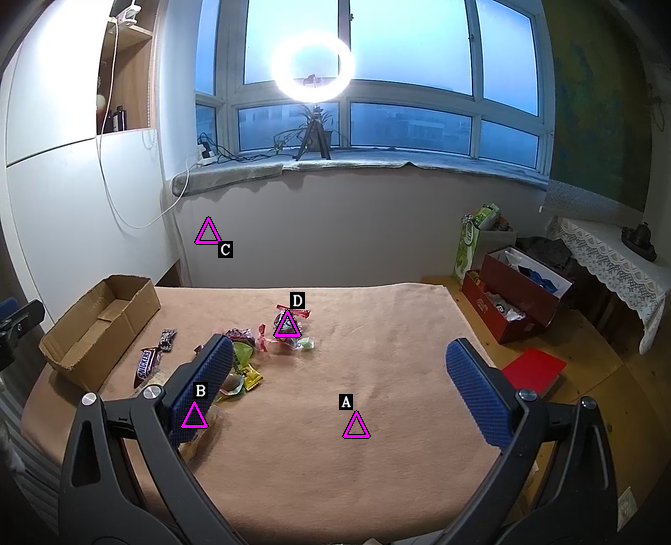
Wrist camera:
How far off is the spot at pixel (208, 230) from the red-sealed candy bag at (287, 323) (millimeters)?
approximately 670 millimeters
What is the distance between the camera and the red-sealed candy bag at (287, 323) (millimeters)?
approximately 370 millimeters
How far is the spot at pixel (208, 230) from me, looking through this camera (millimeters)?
approximately 860 millimeters
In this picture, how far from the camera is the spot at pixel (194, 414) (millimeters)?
approximately 68 millimeters
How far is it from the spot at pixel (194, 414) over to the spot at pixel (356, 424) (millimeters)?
approximately 233 millimeters
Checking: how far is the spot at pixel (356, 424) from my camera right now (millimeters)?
approximately 250 millimeters
